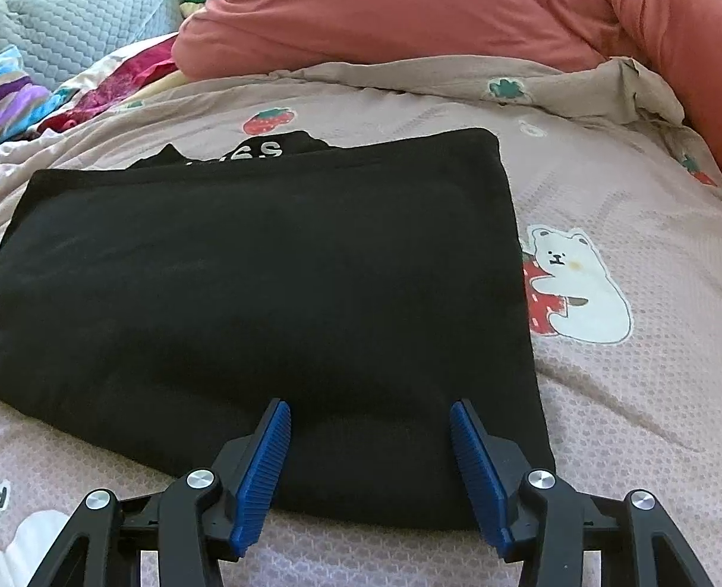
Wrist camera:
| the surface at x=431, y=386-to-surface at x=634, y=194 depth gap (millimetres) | 105 |
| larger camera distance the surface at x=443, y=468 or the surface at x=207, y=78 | surface at x=207, y=78 |
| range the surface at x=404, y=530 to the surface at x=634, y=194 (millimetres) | 288 |
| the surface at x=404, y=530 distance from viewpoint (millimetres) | 95 |
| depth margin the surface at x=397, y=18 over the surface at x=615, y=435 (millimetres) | 236 |
